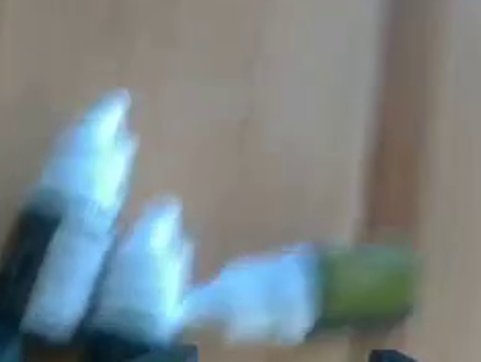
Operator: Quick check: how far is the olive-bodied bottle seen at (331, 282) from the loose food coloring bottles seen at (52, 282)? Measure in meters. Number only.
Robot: 0.058
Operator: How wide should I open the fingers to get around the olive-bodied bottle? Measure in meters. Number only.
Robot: 0.021
